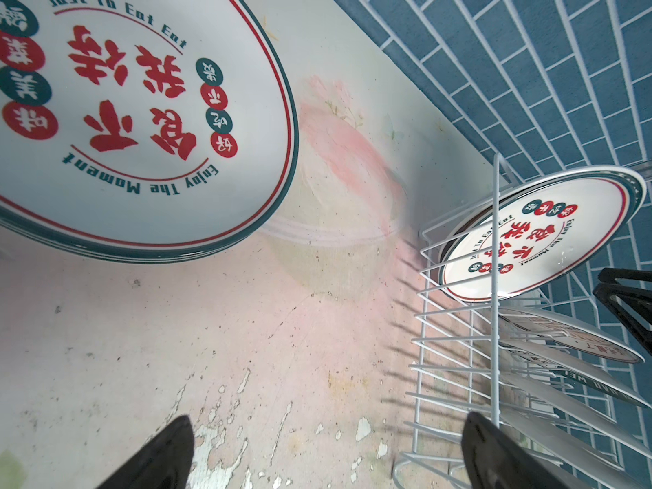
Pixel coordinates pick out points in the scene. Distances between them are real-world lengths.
distance between point (416, 212) and point (253, 88):
258 mm.
deeper of point (341, 294) and point (543, 116):
Point (543, 116).
true distance point (226, 457) to point (349, 123):
328 mm.
measured depth of point (253, 88):
227 mm.
point (226, 457) distance from viewpoint:
180 mm.
